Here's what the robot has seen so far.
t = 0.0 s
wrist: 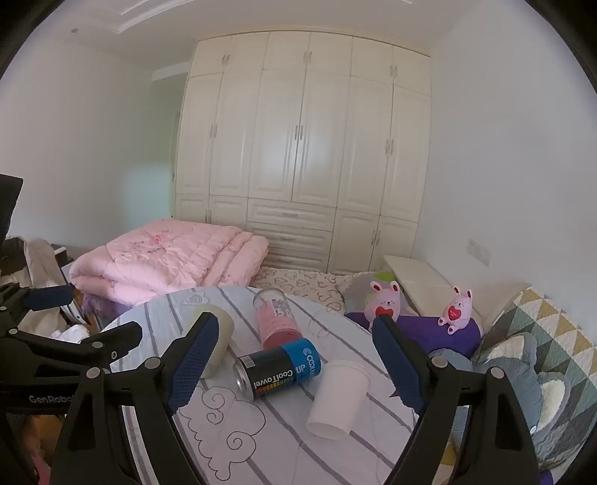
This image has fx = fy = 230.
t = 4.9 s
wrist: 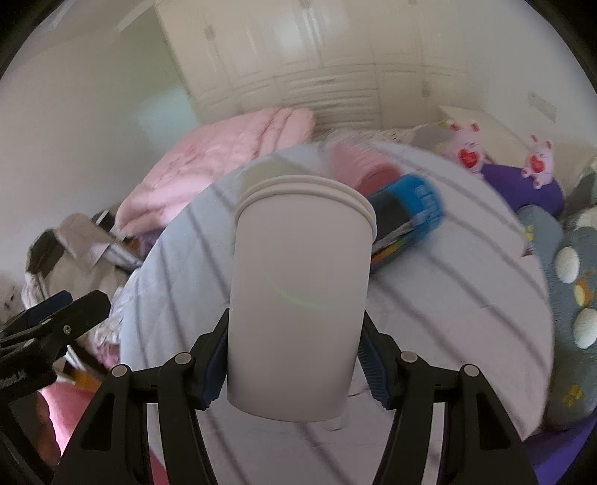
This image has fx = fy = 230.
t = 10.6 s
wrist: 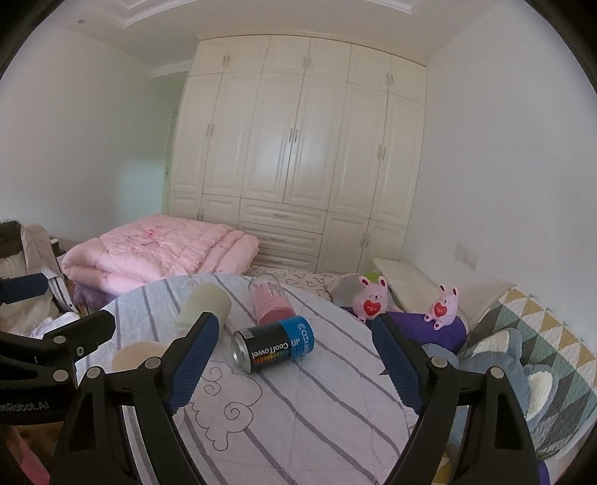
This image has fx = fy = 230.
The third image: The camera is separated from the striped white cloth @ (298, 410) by 0.8 feet.
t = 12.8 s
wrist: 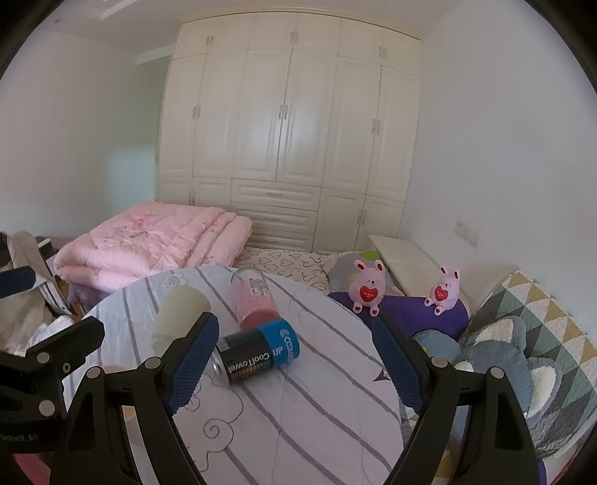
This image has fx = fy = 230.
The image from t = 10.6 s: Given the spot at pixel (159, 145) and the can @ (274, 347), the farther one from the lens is the spot at pixel (159, 145).
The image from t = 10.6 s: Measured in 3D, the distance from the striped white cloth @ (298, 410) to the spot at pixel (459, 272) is 4.3 feet.
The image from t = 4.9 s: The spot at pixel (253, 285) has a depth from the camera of 0.3 feet.
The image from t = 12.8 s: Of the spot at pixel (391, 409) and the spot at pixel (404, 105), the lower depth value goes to the spot at pixel (391, 409).
